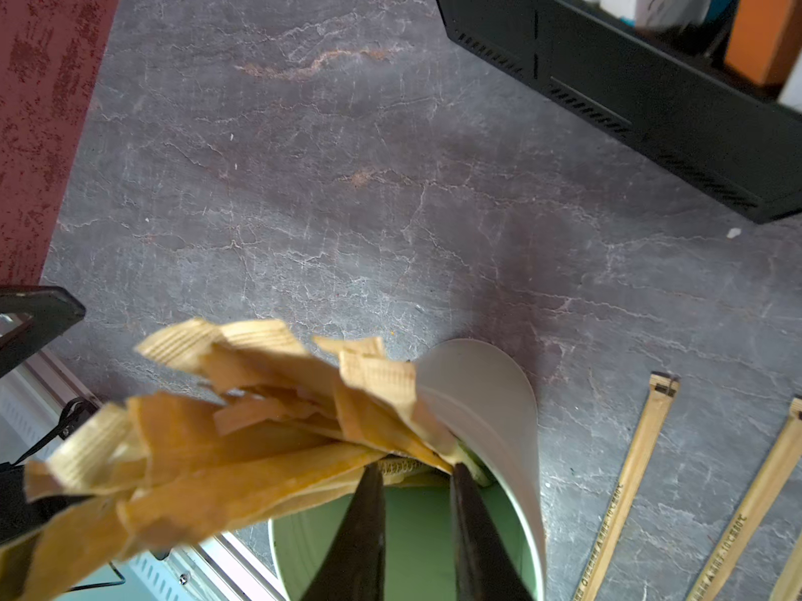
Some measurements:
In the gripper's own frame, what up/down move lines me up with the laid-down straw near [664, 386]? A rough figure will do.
Move the gripper 6 cm down.

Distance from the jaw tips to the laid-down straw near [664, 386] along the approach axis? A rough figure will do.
Around 11 cm to go.

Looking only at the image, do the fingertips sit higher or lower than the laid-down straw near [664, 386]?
In the image, the fingertips appear lower than the laid-down straw near [664, 386].

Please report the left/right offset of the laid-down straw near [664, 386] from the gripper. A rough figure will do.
16 cm right, roughly.

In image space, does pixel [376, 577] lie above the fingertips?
No.

